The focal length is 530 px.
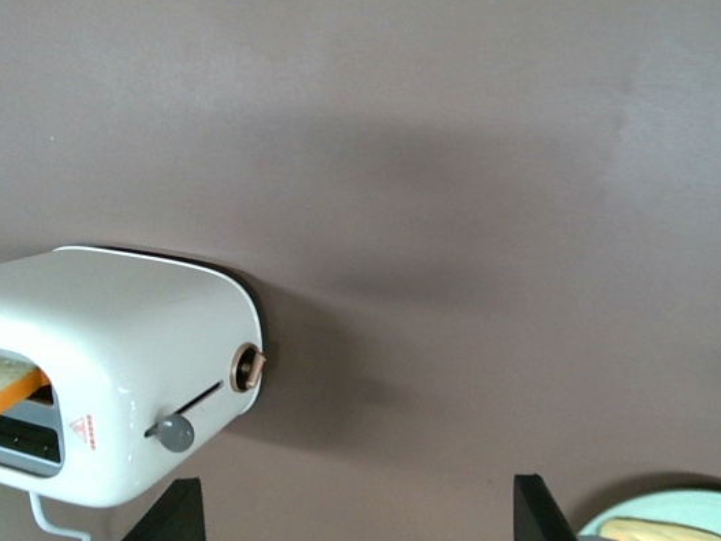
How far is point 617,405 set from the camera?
1.196 ft

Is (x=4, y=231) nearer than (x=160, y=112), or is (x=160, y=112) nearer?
(x=160, y=112)

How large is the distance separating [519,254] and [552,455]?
0.523 ft

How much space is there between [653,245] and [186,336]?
1.043 ft

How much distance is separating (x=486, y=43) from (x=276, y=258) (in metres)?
0.224

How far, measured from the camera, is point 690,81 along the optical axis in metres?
0.309

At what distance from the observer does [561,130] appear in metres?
0.340

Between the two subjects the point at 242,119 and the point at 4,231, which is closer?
the point at 242,119

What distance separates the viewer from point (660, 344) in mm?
346

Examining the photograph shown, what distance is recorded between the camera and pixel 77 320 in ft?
1.078

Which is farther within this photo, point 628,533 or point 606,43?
point 628,533

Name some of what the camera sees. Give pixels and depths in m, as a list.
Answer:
- toaster button (170, 433): 0.323 m

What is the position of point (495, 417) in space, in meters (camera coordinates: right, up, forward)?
(0.105, -0.115, 0.400)

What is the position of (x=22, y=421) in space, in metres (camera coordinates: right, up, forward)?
(-0.221, -0.099, 0.353)

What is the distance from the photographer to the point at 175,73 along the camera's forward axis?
42.7 cm

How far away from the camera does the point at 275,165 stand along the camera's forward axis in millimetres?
416

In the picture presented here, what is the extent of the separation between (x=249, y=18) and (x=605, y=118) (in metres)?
0.262

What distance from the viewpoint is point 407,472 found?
1.436 ft
